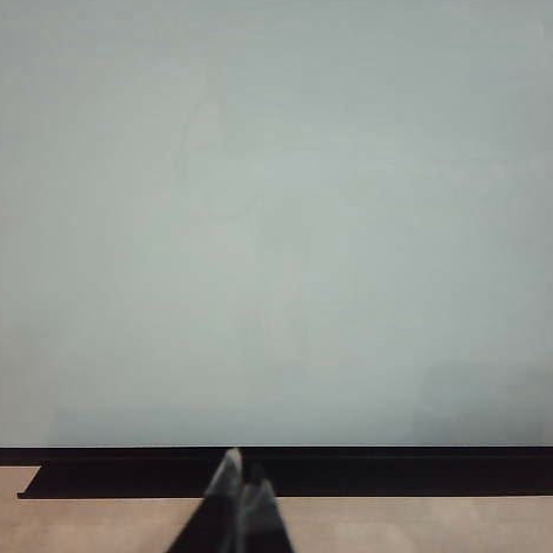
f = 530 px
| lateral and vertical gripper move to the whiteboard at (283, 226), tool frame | 0.1 centimeters to the left and 8.6 centimeters down. |
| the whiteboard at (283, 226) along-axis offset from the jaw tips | 31.0 centimeters. |
